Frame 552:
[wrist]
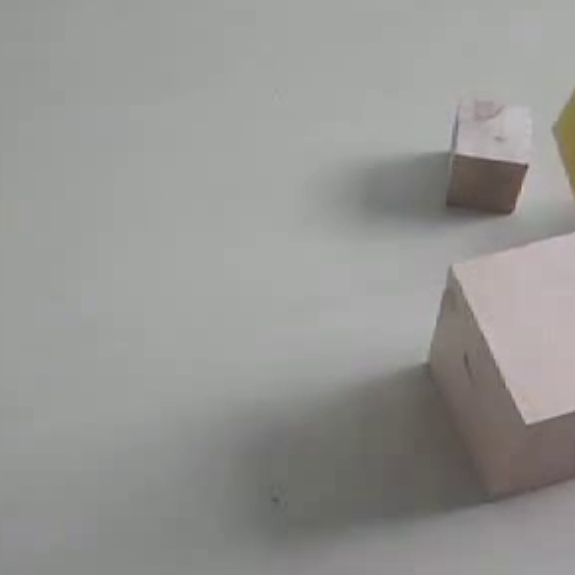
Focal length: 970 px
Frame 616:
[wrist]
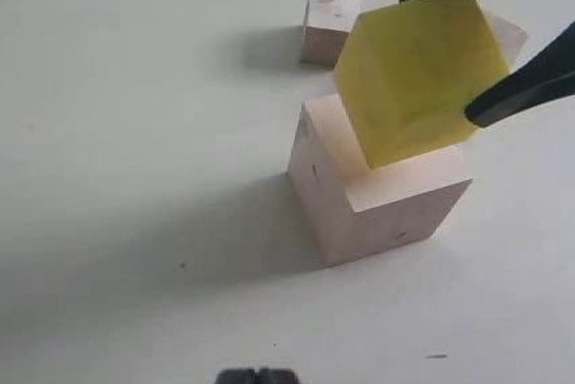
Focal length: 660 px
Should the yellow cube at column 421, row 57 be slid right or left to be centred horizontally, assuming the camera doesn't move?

Left.

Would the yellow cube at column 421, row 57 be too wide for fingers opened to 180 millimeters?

No.

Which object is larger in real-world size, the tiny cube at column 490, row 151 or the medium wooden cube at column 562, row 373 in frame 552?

The medium wooden cube.

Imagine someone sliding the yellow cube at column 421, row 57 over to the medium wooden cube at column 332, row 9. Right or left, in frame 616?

Left.

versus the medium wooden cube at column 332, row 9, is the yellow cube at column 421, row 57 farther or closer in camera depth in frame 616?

Closer.

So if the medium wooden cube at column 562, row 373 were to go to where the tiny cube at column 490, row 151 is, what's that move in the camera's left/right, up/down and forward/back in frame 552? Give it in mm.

16 millimeters left / 116 millimeters up / 108 millimeters forward.

